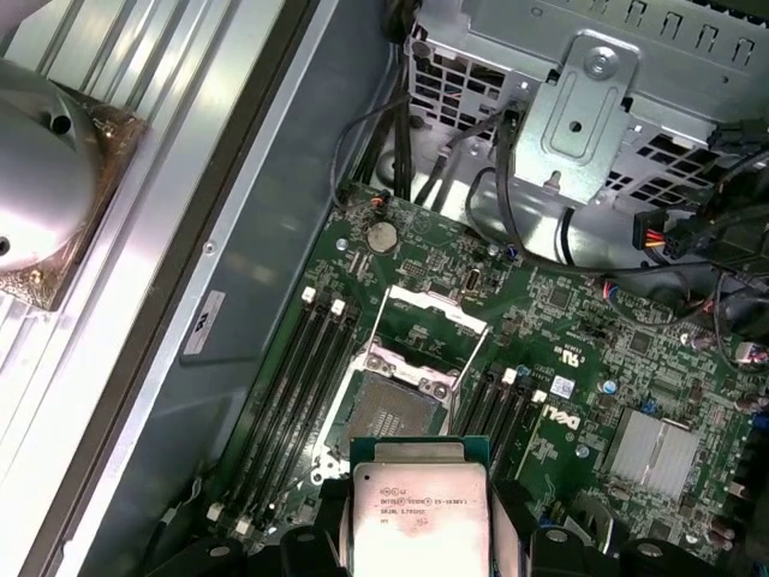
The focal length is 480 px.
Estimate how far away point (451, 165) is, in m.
0.34
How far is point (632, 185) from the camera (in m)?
0.31
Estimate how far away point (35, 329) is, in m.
0.35
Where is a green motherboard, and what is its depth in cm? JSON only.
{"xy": [567, 385], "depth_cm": 30.5}
